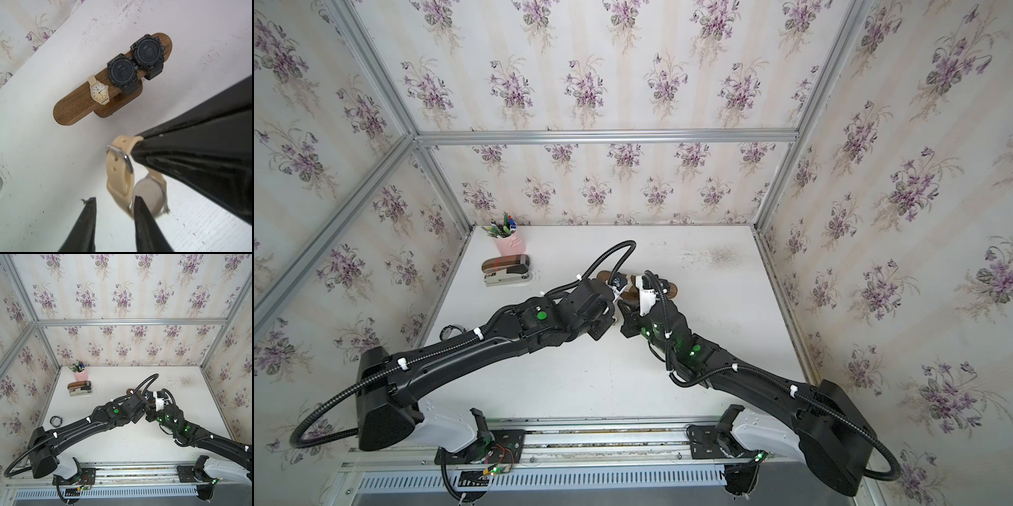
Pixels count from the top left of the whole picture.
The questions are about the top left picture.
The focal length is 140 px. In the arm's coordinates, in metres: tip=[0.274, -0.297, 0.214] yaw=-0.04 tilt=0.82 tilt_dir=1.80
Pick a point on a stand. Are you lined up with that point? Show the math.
Stand: at (73, 109)
Going straight down, the gripper lands at: (144, 183)
Error right in the image ≈ -0.115 m
Error up in the image ≈ 0.125 m
Image right, in the arm's axes = (cos(yaw), sin(yaw)) = (cos(-0.04), sin(-0.04)) = (0.999, -0.040)
Image up, in the arm's axes = (-sin(yaw), cos(yaw)) = (0.040, 0.999)
Move = error right × image right + error up × image up = -0.115 × (0.999, -0.040) + 0.125 × (0.040, 0.999) = (-0.110, 0.129) m
Goal = tip + move = (0.274, -0.297) + (-0.110, 0.129) = (0.164, -0.168) m
Length of the move = √((-0.110)² + 0.129²) = 0.170 m
Lined up (within 0.02 m)? 0.170 ≥ 0.02, so no
